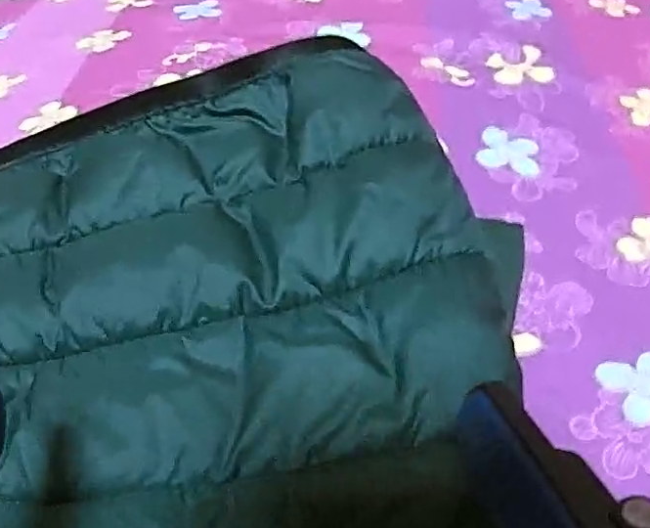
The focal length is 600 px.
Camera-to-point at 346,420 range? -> 14.1 cm
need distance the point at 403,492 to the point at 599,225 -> 19.2 cm
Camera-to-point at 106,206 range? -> 17.6 cm
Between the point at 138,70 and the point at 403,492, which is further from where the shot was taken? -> the point at 138,70
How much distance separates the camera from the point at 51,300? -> 15.8 cm
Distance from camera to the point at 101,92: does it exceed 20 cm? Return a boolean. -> true
